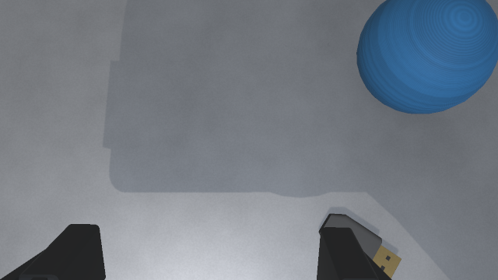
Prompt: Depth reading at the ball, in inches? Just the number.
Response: 4.9

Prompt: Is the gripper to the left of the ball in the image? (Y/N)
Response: Y.

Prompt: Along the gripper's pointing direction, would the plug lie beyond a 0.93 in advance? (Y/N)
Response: Y.

